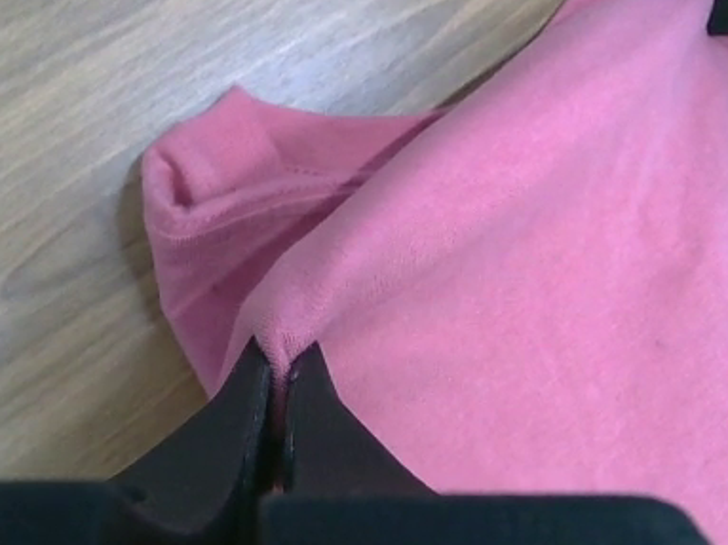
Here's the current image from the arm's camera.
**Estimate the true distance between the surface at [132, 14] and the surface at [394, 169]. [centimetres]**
7.9 cm.

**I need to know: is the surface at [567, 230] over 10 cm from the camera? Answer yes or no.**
Yes.

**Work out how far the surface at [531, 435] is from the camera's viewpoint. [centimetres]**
22.8 cm.

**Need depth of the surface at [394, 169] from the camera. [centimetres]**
19.9 cm.

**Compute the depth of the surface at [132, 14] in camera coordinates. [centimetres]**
18.5 cm.

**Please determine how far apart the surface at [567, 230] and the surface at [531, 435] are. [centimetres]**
6.4 cm.

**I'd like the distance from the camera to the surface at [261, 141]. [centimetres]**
19.6 cm.

